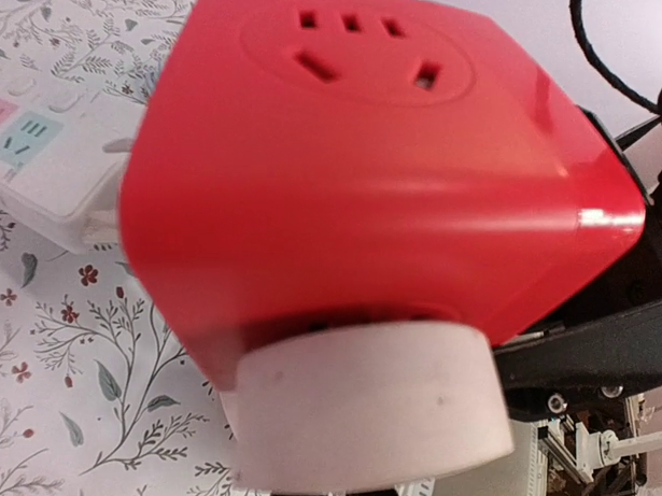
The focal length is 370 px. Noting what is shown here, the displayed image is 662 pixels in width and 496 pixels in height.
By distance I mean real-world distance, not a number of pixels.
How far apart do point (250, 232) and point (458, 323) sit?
33 millimetres

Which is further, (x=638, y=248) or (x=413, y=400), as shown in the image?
(x=638, y=248)

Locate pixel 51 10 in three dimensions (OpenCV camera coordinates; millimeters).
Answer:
(-341, -288, 289)

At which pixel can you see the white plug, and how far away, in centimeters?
(363,407), 3.6 centimeters

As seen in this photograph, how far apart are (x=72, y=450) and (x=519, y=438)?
2.371ft

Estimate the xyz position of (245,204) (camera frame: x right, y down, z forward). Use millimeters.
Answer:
(-7, -3, 28)

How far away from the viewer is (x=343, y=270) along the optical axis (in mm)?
33

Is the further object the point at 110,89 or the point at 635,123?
the point at 635,123

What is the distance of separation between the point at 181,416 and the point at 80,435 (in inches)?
3.21

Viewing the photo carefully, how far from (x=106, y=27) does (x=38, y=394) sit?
41.6cm

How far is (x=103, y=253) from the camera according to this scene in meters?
0.26

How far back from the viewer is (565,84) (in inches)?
21.15

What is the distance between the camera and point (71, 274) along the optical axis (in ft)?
0.77

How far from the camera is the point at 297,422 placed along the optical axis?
3.8 cm

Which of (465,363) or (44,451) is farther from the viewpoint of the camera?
(44,451)

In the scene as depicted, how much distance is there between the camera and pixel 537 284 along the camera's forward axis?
4.1cm

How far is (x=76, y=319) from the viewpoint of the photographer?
22.4 cm

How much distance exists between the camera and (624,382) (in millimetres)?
62
